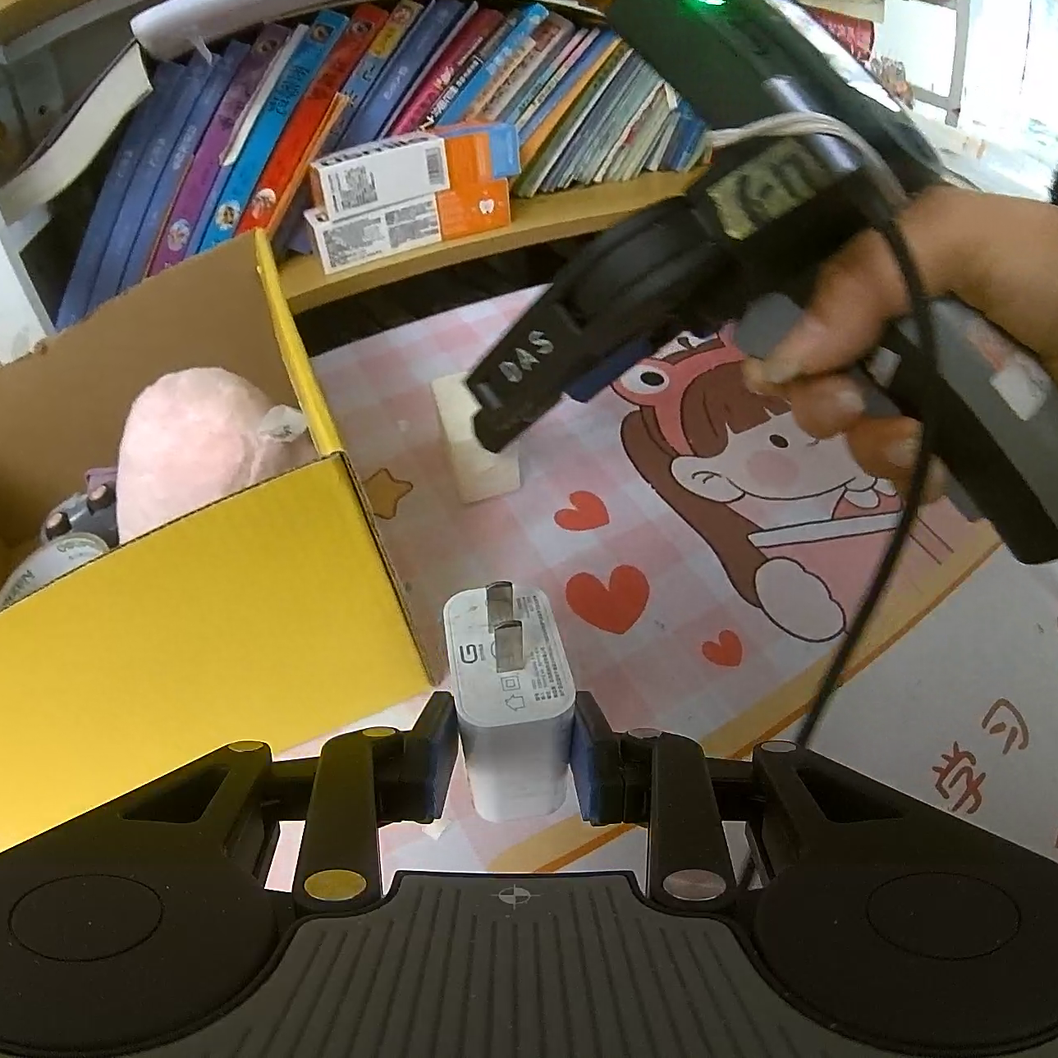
What's the minimum gripper opening that fits around the white plug charger? Tell me briefly. Approximately 2.5 centimeters.
How far is the white foam block at [485, 474] from me, looking through this camera? Tell me briefly. The depth is 29.6 centimeters.
Estimate how far the pink plush toy at [203, 433] lies from the yellow cardboard box at [258, 619] in the physical scene. Tell me briefly. Roughly 7.6 centimeters in a straight line.
